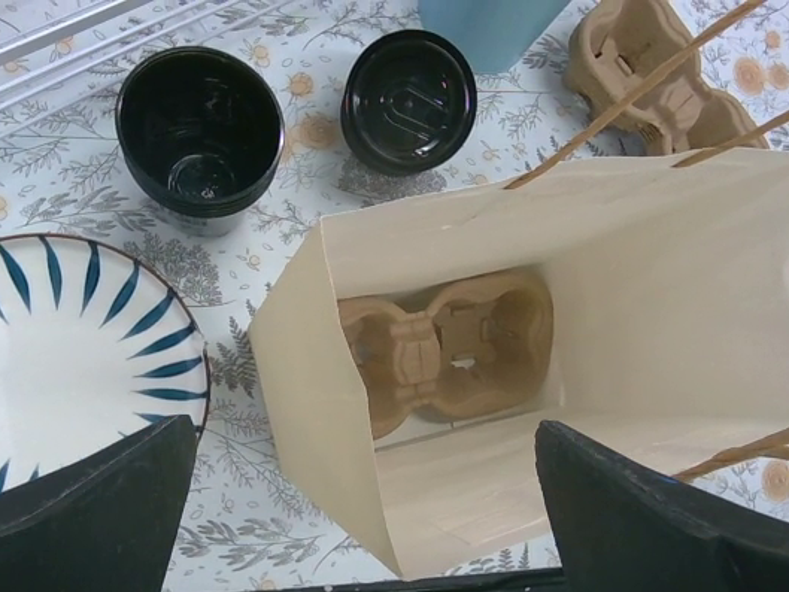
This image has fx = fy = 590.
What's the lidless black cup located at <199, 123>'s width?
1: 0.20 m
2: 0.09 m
2

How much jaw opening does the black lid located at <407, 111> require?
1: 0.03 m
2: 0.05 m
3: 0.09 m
3

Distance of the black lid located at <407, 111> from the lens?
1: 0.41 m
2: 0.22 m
1

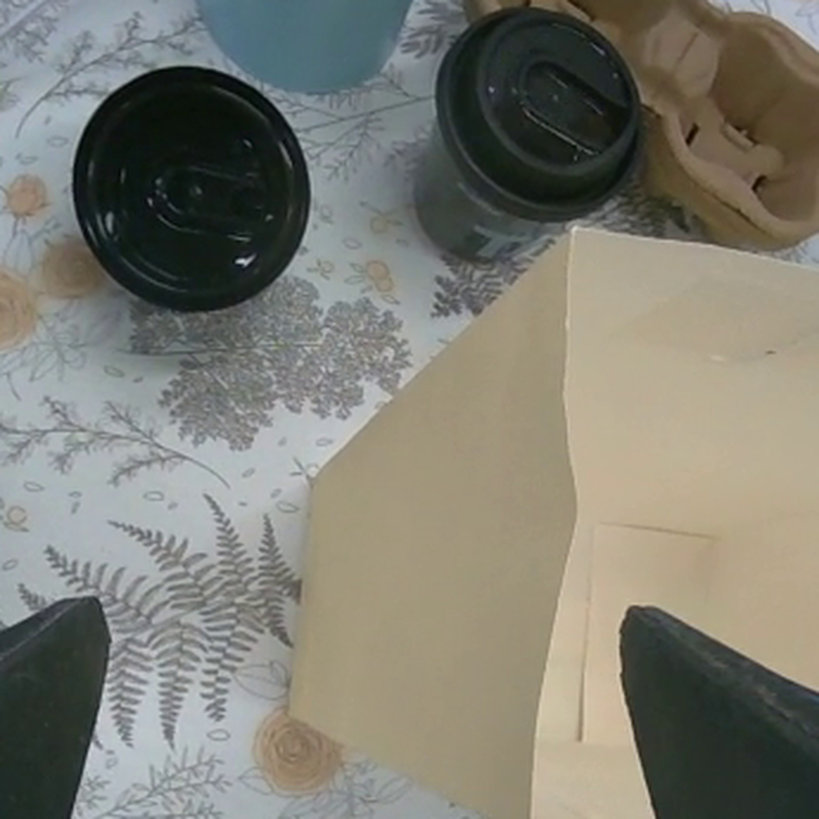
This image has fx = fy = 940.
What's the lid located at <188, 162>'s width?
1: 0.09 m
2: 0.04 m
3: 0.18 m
1

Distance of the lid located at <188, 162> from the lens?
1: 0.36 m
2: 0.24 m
1

